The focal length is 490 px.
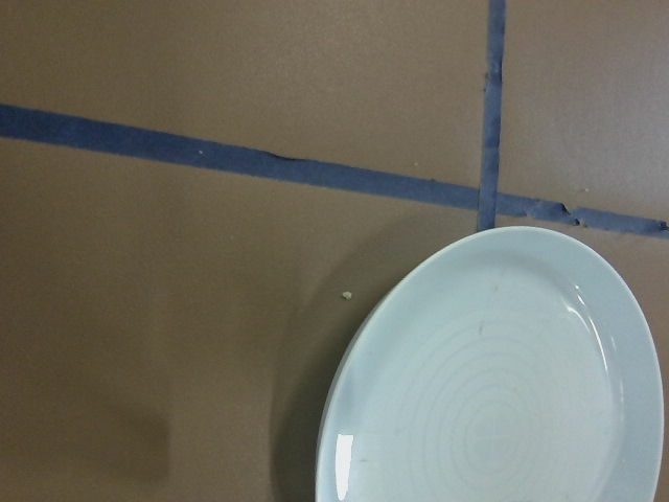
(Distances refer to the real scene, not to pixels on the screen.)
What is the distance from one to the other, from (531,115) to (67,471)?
0.233 m

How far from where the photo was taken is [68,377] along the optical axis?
14.9 centimetres

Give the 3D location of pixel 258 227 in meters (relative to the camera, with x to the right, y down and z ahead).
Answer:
(-0.027, -0.009, 0.174)

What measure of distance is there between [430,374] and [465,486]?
5.4cm

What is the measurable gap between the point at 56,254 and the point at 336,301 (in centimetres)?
9.5

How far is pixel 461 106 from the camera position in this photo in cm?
21.2

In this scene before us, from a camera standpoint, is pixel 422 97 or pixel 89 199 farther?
pixel 422 97

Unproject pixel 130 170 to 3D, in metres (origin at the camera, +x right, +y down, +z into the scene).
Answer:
(-0.066, -0.027, 0.157)

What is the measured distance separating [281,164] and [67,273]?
79 mm

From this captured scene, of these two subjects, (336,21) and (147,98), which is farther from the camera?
(336,21)

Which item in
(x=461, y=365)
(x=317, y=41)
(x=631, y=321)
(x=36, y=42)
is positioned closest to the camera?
(x=36, y=42)

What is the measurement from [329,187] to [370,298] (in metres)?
0.047

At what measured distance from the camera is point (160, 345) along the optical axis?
0.526 feet

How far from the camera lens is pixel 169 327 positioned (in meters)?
0.162

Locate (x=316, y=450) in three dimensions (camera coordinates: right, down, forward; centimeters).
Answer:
(-0.7, 7.4, 18.3)

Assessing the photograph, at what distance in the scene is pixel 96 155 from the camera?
0.153m

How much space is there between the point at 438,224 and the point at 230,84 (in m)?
0.100

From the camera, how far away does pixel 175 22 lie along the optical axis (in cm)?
16.2

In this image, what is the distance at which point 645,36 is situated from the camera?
26.4cm

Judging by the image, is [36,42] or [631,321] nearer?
[36,42]

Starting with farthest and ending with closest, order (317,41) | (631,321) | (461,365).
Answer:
(631,321)
(461,365)
(317,41)

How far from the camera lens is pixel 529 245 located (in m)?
0.209

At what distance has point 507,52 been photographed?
0.731ft
